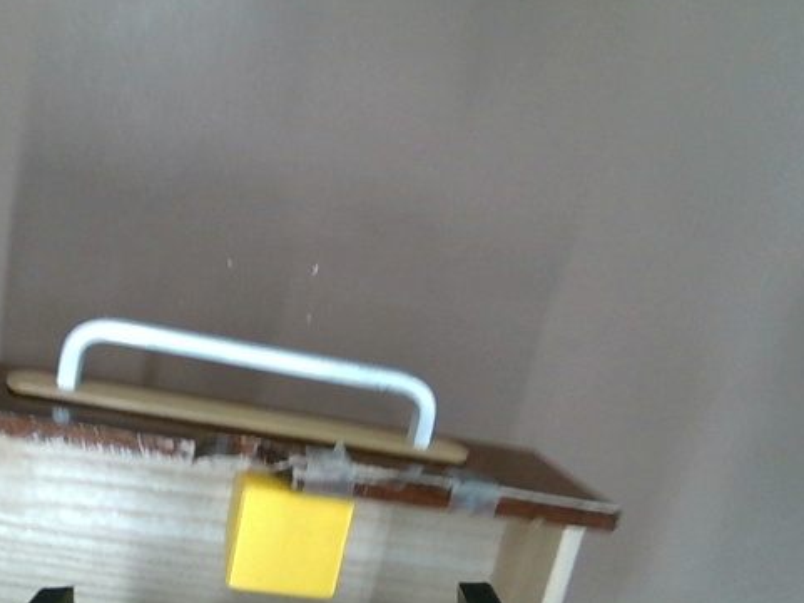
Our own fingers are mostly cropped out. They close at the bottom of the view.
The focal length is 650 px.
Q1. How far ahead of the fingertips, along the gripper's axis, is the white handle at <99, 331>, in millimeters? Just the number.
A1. 111

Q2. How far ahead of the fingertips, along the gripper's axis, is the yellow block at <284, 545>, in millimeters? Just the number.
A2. 105

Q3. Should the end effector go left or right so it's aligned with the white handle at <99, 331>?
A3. left

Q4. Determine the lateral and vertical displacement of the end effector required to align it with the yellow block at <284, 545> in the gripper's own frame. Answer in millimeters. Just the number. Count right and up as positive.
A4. (1, -30)

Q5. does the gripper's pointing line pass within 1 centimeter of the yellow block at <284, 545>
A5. Nope.

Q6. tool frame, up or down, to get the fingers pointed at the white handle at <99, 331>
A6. up

